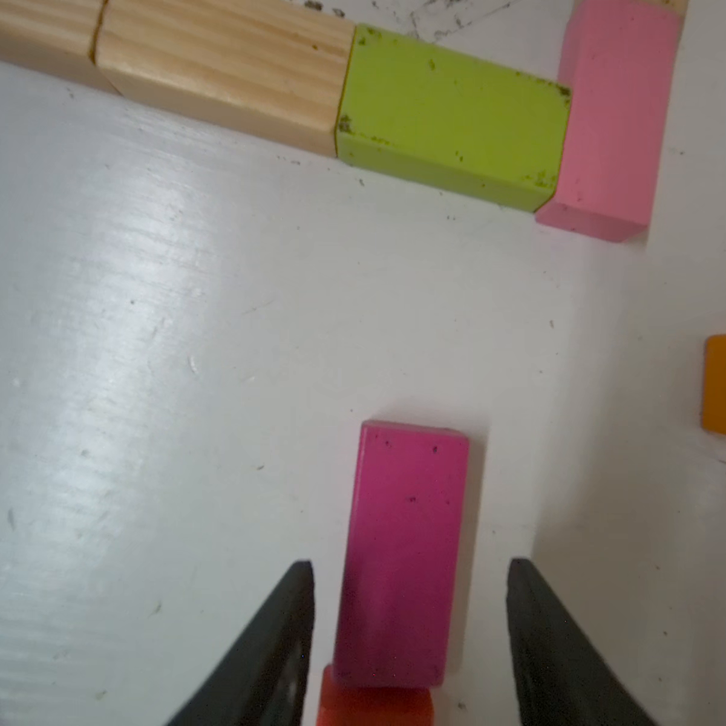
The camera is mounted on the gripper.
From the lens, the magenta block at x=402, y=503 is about 0.106 meters away.
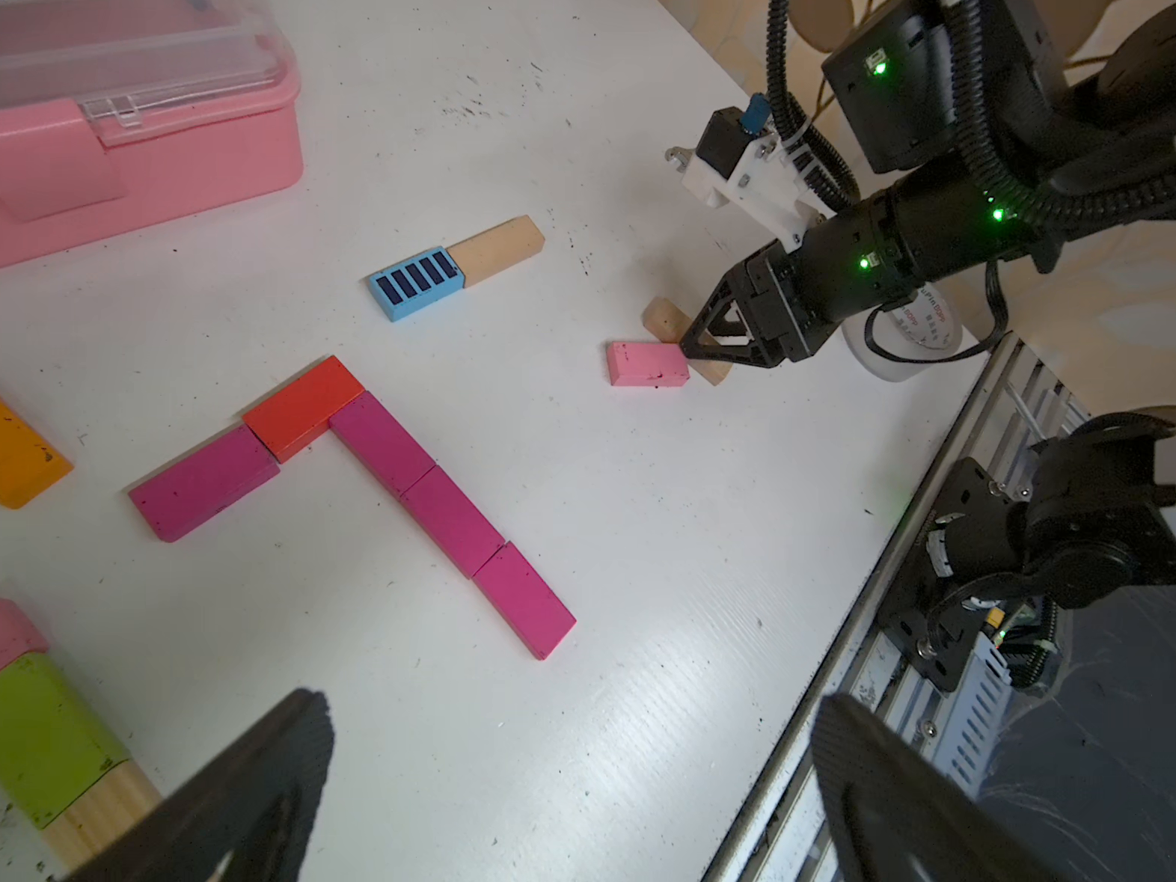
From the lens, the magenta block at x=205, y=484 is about 0.258 meters away.
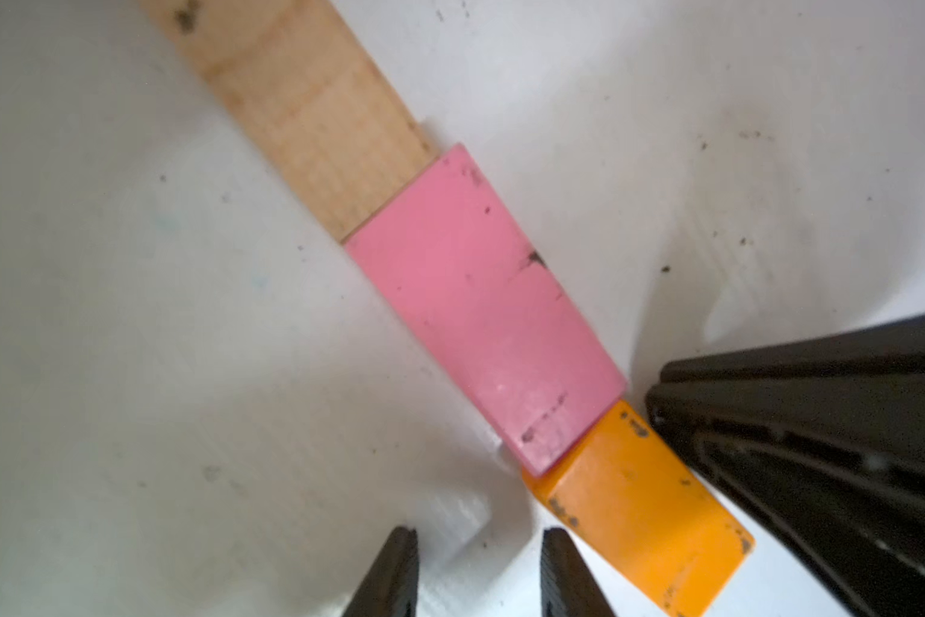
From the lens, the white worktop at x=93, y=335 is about 0.072 meters away.
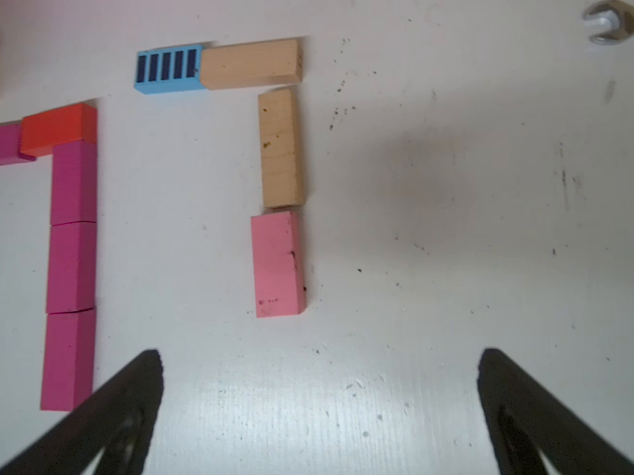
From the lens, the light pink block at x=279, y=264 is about 0.207 meters away.
